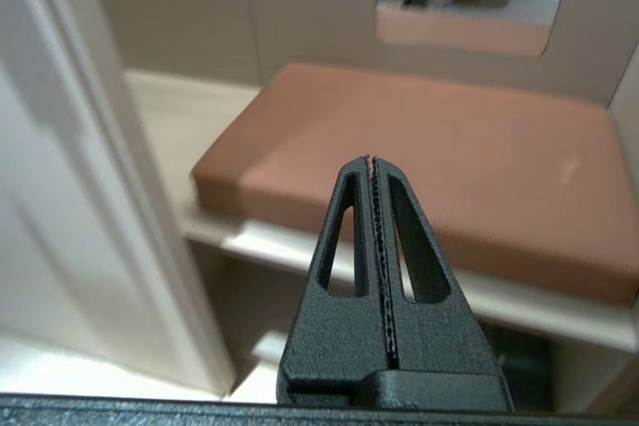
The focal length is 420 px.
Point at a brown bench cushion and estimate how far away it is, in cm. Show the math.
Position in the image: (505, 153)
Edge pixels: (237, 118), (637, 212)
Size in pixels = √((637 - 237)² + (212 - 118)²) = 411 px
Real size ≈ 66.4 cm
Depth = focal length × real size / size in pixels = 420 × 66.4 / 411 = 67.9 cm
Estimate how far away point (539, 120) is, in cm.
77.2
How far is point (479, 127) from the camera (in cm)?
75.5
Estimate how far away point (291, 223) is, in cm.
67.3
